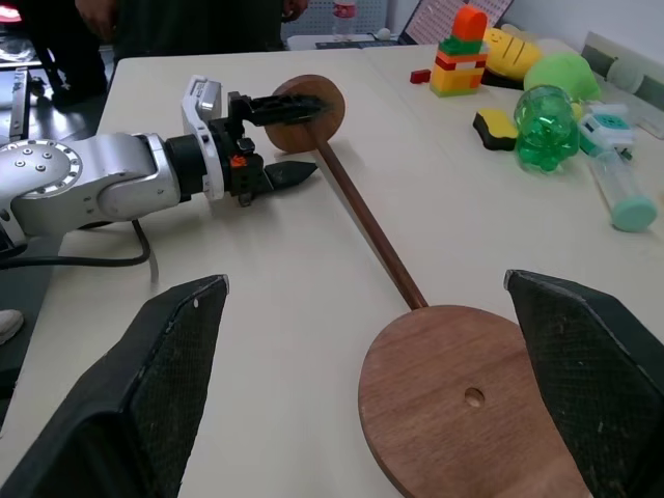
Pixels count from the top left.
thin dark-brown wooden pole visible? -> Yes.
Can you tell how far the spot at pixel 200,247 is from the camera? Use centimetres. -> 35.2
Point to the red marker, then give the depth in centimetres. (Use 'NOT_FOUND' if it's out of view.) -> NOT_FOUND
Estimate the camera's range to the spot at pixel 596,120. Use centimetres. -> 50.4
